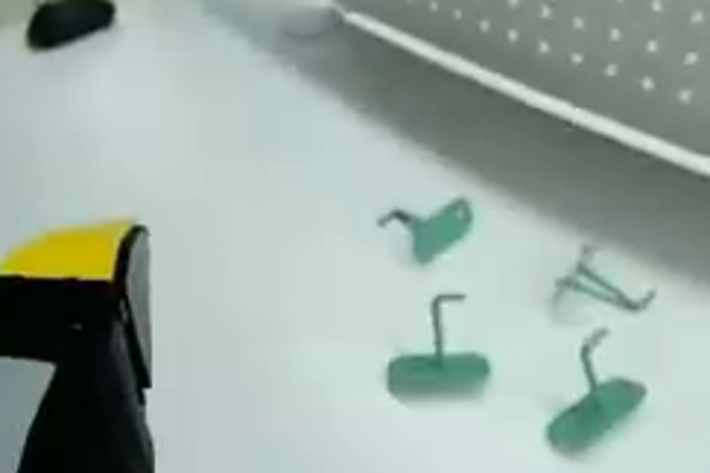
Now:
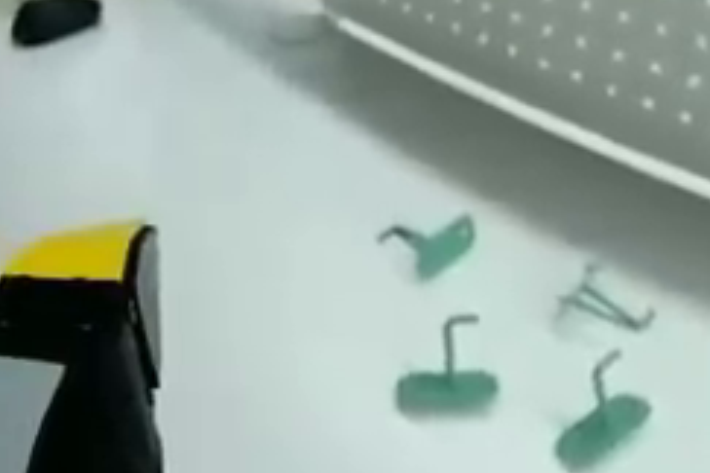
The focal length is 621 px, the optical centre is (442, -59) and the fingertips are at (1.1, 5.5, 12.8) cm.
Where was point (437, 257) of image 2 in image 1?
[433, 240]
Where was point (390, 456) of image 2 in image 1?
[381, 440]
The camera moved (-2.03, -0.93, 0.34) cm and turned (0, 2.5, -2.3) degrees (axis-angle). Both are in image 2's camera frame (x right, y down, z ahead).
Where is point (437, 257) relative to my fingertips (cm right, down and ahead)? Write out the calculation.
In image 1: (433, 240)
Lens distortion: noticeable, but triangulation still works here
With the camera's turn undone = (433, 240) rotated by (0, -2.5, 2.3) degrees = (394, 239)
Parallax in x = 394 - 437 = -43 px
Pixels from centre = 394 - 442 = -48 px
Depth = (focal length * move right - pixels from centre * move ahead) / parallax = (621 * (-2.03) - (-48) * 0.34) / (-43) = (-1260.63 - (-16.32)) / (-43) = -1244.31 / (-43) = 28.9 cm
Right of the camera: about -0.3 cm
Down from the camera: about 16.3 cm
From the fingertips = (right, down, depth) - fingertips = (-0.3, 16.3, 28.9) - (1.1, 5.5, 12.8) = (-1.4, 10.8, 16.1) cm
Would closing now pinch that exact spot? no
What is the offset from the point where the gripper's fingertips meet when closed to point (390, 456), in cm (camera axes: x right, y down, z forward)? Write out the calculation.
In image 1: (381, 440)
Lens distortion: too large to triangulate
Depth: about 18.8 cm
Right of the camera: about -2.2 cm
Down from the camera: about 21.1 cm
From the fingertips = (right, down, depth) - fingertips = (-2.2, 21.1, 18.8) - (1.1, 5.5, 12.8) = (-3.3, 15.6, 6.0) cm
Would closing now pinch that exact spot? no
